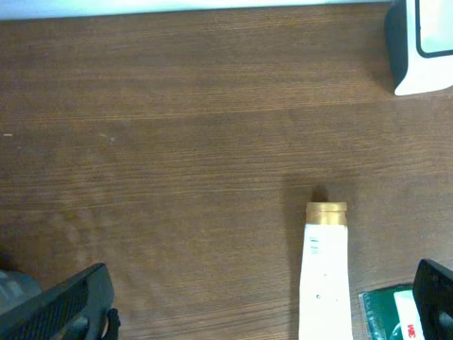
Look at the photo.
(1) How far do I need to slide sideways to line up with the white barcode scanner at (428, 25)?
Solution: Right by 19.2 centimetres
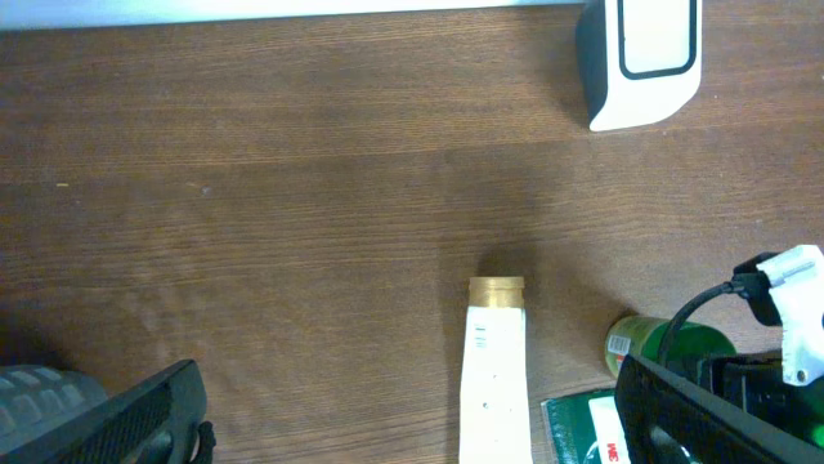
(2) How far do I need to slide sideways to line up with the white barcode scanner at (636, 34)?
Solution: Right by 19.2 centimetres
